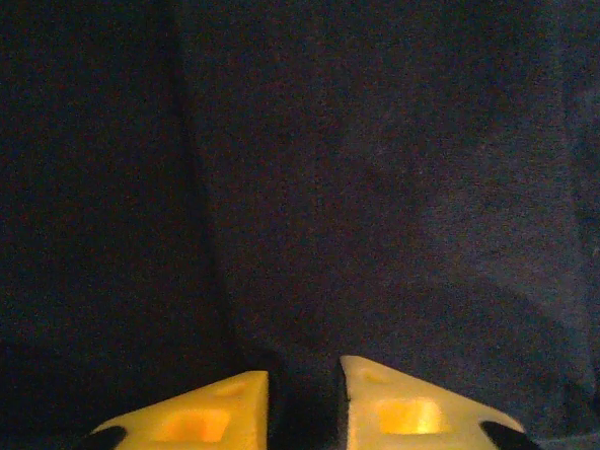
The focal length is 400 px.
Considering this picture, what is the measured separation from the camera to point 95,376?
9.2cm

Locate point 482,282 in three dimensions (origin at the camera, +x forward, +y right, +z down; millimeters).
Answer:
(117, 54, 17)

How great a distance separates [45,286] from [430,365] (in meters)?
0.107

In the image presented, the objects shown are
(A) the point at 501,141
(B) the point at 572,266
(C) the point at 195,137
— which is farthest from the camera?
(B) the point at 572,266

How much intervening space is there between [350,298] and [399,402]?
0.132ft

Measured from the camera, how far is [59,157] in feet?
0.247

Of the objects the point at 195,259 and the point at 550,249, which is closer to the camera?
the point at 195,259

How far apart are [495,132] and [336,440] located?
0.091 metres

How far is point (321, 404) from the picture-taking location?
108mm

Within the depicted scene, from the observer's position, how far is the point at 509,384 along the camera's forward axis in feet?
0.430

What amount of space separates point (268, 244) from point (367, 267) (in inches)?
1.13

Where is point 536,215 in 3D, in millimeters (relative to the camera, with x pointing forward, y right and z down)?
(115, 69, -3)

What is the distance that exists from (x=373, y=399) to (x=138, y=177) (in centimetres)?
6.2

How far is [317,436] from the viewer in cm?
10.7

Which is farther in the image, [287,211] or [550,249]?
[550,249]

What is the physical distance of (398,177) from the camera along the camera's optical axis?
0.327 ft

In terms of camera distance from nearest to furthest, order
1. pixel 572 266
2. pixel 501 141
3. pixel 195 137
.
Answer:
pixel 195 137 → pixel 501 141 → pixel 572 266

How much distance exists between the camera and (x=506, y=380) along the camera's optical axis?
13.0 centimetres

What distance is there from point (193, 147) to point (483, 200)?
7.8 centimetres

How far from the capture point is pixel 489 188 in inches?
4.27

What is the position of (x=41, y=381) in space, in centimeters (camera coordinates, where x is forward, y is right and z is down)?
(8.9, -5.9, 3.6)

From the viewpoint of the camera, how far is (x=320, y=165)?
93 mm

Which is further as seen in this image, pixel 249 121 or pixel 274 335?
pixel 274 335
